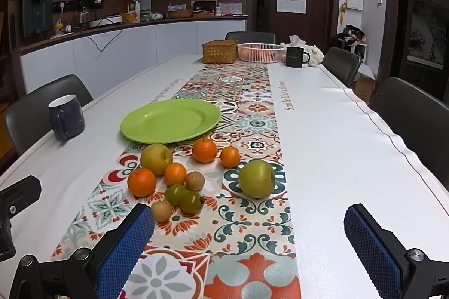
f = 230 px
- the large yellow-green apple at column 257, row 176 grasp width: 5 centimeters.
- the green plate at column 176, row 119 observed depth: 50 centimeters.
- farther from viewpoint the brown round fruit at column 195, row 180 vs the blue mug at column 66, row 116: The blue mug.
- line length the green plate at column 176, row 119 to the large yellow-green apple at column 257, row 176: 29 centimeters.
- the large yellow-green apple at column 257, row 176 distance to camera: 28 centimeters.
